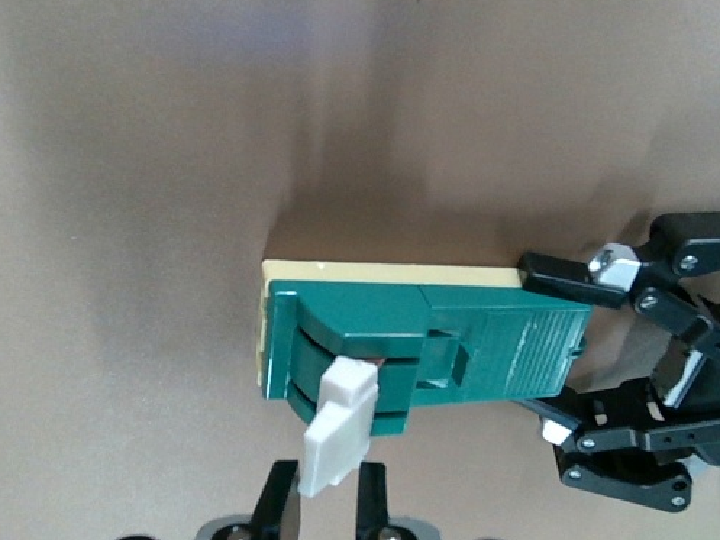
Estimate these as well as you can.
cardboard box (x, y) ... Not in the image.
